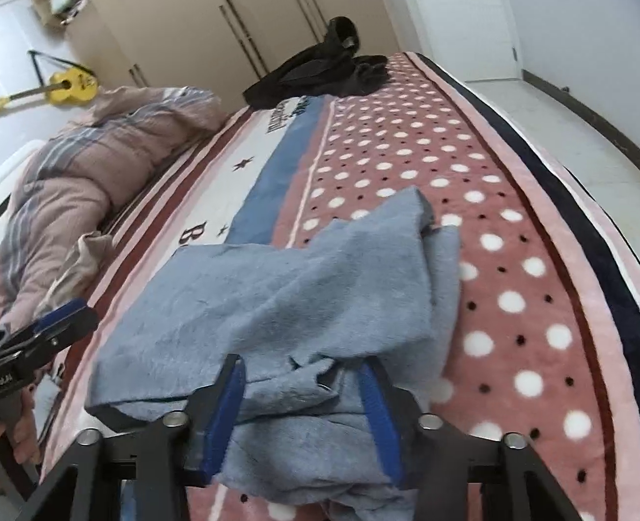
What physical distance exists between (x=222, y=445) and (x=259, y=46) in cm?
203.1

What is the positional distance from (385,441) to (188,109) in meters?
1.051

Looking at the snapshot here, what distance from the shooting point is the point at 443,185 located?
29.4 centimetres

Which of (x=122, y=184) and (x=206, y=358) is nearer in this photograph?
(x=206, y=358)

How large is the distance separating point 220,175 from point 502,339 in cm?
58.0

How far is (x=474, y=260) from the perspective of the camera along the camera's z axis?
21.5 centimetres

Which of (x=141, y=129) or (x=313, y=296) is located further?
(x=141, y=129)

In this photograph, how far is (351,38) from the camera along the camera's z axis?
637mm

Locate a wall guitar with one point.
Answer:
(61, 87)

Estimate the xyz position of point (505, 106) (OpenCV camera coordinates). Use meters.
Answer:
(1.234, -1.036, 1.533)

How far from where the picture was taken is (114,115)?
2.370 ft

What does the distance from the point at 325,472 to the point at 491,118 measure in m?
0.505

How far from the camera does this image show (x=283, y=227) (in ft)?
1.162

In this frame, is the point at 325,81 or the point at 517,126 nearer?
the point at 517,126

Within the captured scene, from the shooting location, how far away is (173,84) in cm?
166.5

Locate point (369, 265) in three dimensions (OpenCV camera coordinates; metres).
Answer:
(0.025, 0.003, 0.150)

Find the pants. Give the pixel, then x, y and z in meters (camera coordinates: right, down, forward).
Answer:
[286,296], at (-0.017, 0.018, 0.151)

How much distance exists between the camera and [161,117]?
80.0cm

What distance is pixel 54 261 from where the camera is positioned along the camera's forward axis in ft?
2.013
